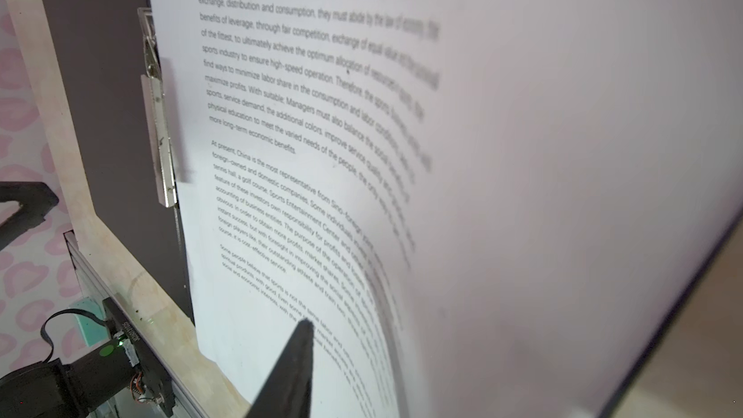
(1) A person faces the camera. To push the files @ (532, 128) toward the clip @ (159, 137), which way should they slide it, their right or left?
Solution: right
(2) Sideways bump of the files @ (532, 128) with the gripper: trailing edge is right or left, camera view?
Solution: left
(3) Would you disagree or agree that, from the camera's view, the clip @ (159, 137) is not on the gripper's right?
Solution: agree
